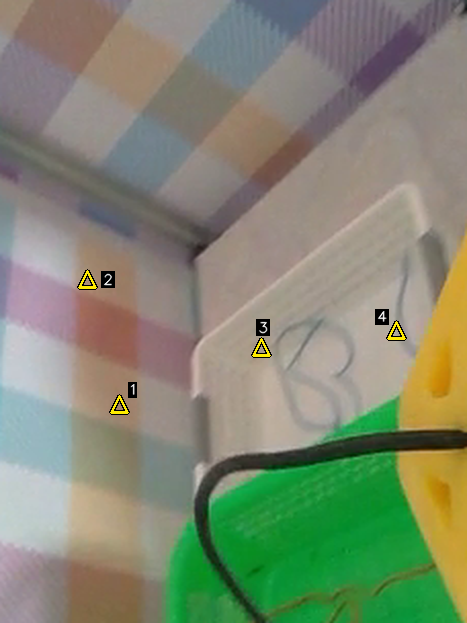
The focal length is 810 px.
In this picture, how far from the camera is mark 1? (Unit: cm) 90.9 centimetres
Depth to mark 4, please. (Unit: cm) 76.4 centimetres
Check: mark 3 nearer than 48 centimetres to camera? Nope
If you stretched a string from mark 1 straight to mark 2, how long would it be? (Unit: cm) 17.5 centimetres
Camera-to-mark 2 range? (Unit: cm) 99.5 centimetres
